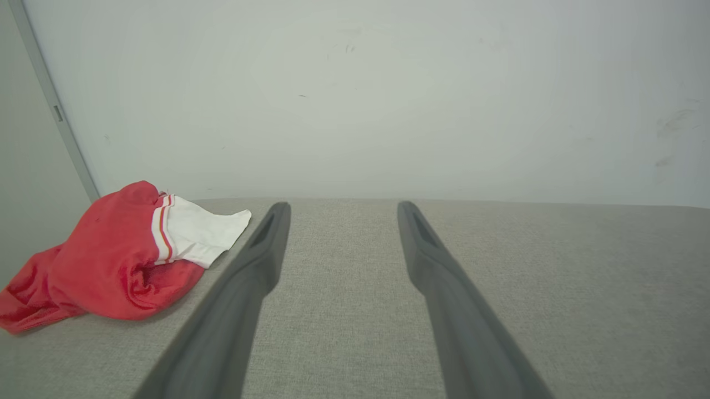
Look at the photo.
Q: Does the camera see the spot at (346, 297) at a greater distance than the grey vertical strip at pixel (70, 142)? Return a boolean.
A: false
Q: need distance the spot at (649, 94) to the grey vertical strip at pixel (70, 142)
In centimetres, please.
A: 138.6 cm
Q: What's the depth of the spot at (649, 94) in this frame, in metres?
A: 0.554 m
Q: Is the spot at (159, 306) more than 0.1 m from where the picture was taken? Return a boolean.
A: true
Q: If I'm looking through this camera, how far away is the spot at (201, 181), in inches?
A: 28.0 in
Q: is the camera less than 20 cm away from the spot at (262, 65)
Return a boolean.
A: false
